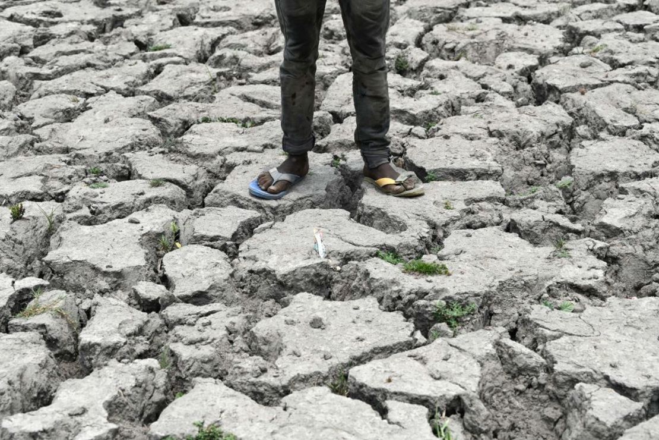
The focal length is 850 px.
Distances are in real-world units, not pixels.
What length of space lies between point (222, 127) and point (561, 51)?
244 cm

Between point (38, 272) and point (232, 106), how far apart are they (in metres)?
1.98

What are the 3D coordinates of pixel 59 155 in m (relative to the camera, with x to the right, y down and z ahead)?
(-1.45, -0.35, 4.54)

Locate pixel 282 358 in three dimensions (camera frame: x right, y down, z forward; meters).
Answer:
(-0.16, 0.47, 2.91)

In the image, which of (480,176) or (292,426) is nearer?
(292,426)

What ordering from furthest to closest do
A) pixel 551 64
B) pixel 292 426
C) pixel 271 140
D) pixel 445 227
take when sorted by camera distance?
pixel 551 64
pixel 271 140
pixel 445 227
pixel 292 426

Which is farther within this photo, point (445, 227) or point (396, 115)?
point (396, 115)

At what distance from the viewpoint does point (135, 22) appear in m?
6.56

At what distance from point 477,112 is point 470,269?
1782mm

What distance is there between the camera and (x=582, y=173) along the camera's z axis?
13.7 feet

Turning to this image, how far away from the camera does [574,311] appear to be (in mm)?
3156

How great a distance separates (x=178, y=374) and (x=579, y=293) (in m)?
1.56

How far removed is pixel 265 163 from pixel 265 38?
211 centimetres

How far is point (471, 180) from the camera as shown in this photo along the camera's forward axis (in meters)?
4.19

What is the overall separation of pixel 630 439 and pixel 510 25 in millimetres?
4247

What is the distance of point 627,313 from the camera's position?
3121mm

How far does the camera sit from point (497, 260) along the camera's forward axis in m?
3.44

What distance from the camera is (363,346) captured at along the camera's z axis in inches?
116

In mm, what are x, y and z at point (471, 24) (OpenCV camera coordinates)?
(1035, -1426, 6188)

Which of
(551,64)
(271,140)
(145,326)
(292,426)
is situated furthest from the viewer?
(551,64)

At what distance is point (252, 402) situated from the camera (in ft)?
8.92

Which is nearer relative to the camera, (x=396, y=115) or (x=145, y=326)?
(x=145, y=326)

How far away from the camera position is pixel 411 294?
10.5 feet
